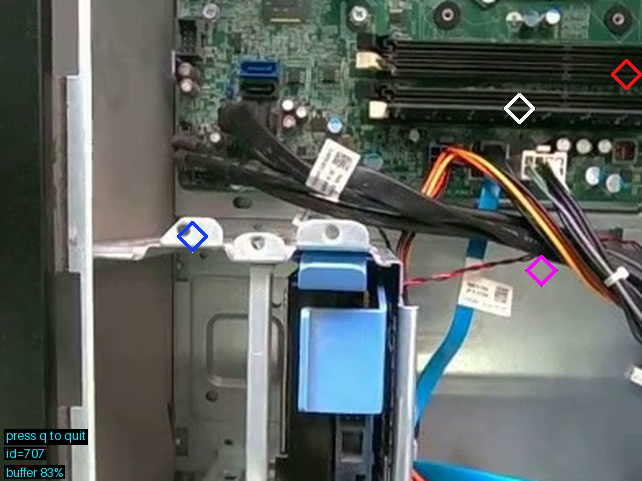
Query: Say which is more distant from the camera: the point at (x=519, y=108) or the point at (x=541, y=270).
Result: point at (x=541, y=270)
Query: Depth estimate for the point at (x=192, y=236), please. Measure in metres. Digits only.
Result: 0.158
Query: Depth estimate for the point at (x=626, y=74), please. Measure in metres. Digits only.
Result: 0.282
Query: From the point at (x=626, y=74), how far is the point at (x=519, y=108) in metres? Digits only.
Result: 0.061
